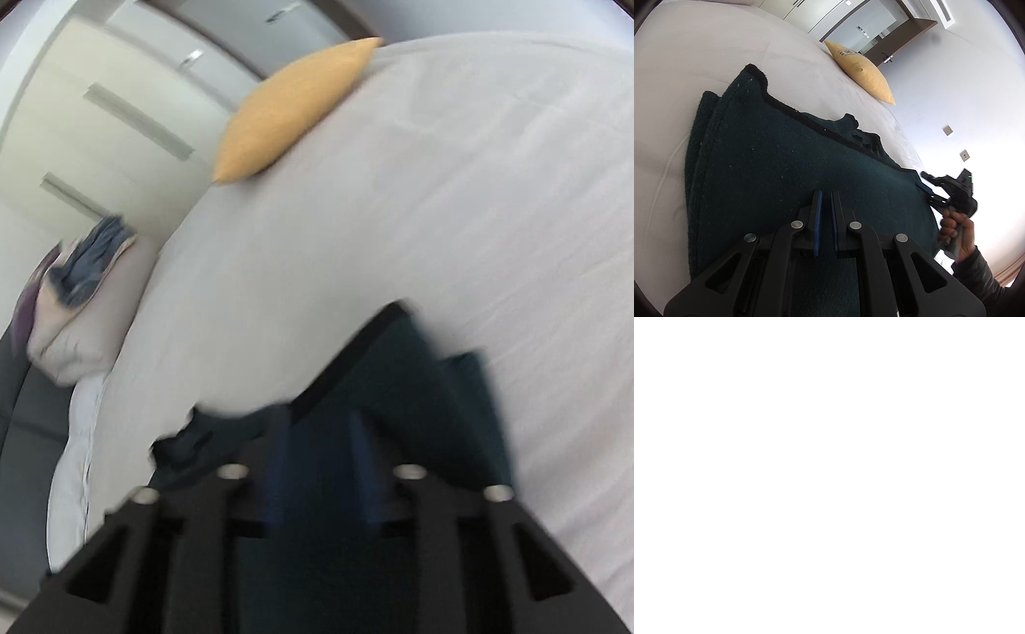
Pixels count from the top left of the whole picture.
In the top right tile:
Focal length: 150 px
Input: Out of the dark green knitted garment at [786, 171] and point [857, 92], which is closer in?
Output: The dark green knitted garment at [786, 171].
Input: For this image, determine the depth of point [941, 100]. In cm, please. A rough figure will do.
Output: 127 cm.
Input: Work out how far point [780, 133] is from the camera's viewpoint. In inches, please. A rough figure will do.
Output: 5 in.
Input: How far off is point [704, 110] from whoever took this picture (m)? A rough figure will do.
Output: 0.09 m.
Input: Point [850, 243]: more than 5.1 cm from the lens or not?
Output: Yes.
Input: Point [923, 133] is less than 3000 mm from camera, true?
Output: Yes.
